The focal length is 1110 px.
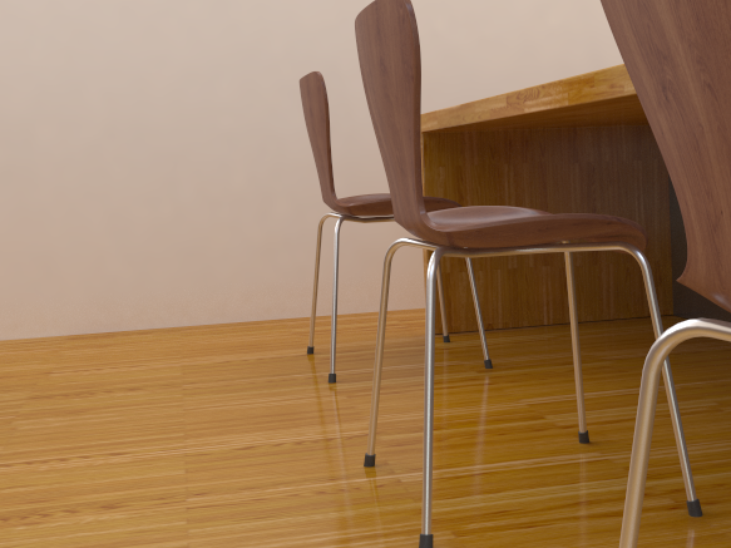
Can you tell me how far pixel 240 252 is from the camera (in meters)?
3.54

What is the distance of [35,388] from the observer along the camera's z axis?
103 inches

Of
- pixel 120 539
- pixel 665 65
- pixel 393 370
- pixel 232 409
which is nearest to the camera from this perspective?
pixel 665 65

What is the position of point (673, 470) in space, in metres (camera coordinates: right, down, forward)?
(0.46, 0.29, 1.64)

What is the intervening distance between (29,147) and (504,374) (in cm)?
173

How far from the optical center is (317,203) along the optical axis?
357cm

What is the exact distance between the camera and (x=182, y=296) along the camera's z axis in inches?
139

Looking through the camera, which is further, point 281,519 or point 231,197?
point 231,197

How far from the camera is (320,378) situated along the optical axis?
2542 millimetres

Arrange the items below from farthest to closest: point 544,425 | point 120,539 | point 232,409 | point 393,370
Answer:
1. point 393,370
2. point 232,409
3. point 544,425
4. point 120,539

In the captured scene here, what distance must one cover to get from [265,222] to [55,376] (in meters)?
0.98

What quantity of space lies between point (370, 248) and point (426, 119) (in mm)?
765

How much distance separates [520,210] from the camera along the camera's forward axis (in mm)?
1752

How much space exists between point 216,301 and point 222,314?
0.04 m

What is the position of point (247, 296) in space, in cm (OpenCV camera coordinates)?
(-37, 7, 356)

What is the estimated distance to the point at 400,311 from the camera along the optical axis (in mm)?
3605

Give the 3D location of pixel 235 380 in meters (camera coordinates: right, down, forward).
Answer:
(-0.29, 0.24, 2.57)

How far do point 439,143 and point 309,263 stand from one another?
29.5 inches

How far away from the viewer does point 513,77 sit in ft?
11.9

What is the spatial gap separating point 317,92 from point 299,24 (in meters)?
1.12

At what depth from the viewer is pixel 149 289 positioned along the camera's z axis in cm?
351

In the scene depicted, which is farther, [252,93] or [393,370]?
[252,93]

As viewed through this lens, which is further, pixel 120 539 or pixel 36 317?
pixel 36 317
